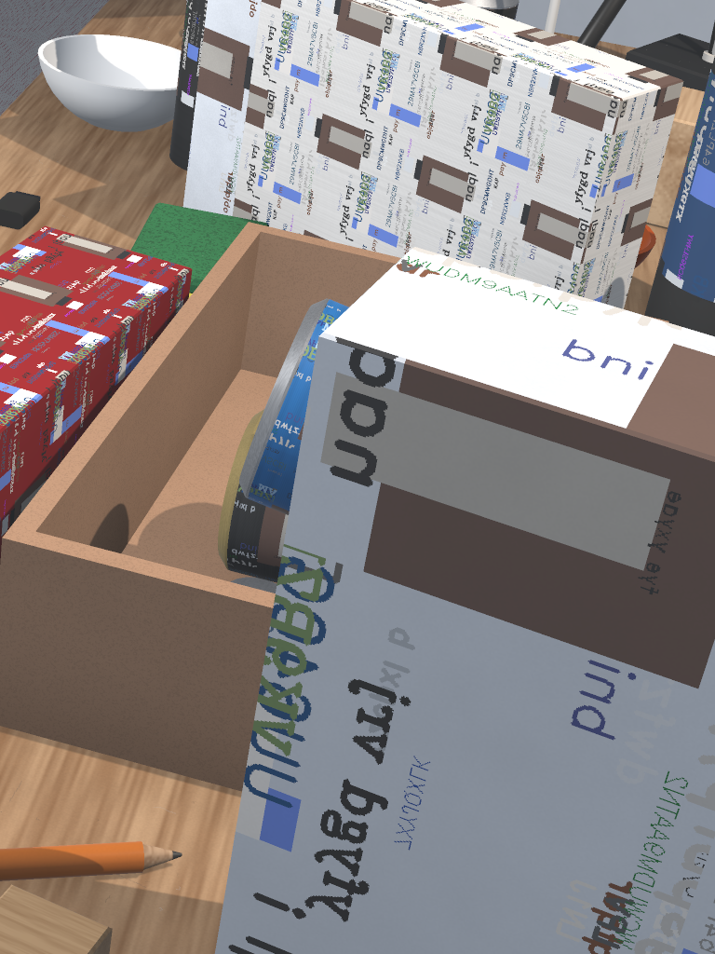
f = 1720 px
The photo places the plug seen at <18, 209> at a depth of 37 in.
Of the spot at <29, 671> and the box seen at <453, 139>, the one nearer the lens is the spot at <29, 671>.
The distance between the lens and the spot at <609, 47> is 58 in.
The distance of the plug seen at <18, 209> from the bowl seen at <116, 71> is about 9 in.
The bowl seen at <116, 71> is at a depth of 45 in.
From the viewpoint of this photo, the spot at <221, 301> is 29 in away.
Along the camera's viewing axis, the spot at <408, 124> is 33 in out.
The camera sees the spot at <180, 257> at a depth of 33 in.
